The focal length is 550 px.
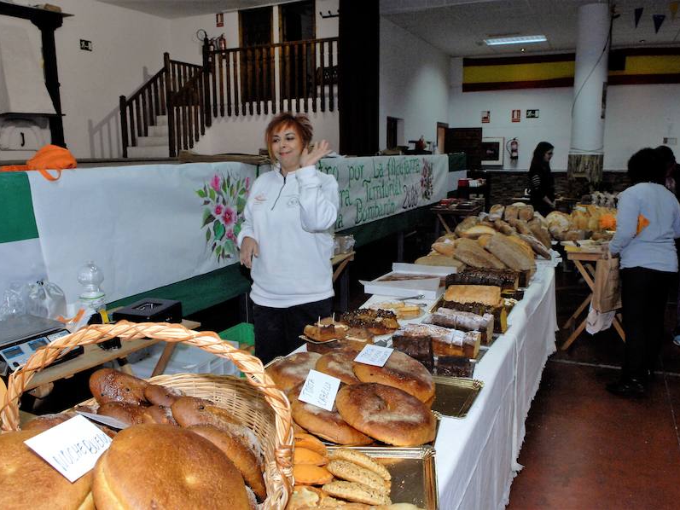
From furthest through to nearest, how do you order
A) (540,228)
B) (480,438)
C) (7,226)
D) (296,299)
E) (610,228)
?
(610,228) > (540,228) > (296,299) > (7,226) > (480,438)

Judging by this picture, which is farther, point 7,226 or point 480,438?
point 7,226

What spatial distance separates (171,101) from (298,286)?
853 centimetres

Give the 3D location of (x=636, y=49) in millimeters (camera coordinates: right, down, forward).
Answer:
(7136, -4935, 13531)

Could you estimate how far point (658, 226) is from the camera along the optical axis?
133 inches

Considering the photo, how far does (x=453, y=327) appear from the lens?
2.17 meters

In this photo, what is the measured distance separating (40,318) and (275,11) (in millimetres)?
10794

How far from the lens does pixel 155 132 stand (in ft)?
34.2

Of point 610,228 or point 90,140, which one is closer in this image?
point 610,228

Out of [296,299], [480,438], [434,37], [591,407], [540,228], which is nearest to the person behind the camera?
[480,438]

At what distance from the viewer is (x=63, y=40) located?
9.65 m

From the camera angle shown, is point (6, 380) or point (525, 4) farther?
point (525, 4)

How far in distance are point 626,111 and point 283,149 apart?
13938 millimetres

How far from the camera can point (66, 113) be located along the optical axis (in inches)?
389

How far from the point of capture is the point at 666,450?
2943 millimetres

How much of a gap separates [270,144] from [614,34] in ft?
40.5

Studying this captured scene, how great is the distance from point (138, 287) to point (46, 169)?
0.74m

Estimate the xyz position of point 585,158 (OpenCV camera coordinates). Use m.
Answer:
(4.41, -1.74, 10.07)

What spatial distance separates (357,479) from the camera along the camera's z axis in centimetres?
117

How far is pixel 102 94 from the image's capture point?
10560 millimetres

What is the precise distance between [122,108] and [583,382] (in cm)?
914

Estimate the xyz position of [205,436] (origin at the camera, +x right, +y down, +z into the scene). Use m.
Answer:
(-0.24, 0.33, 1.00)

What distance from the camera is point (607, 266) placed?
3.82 m
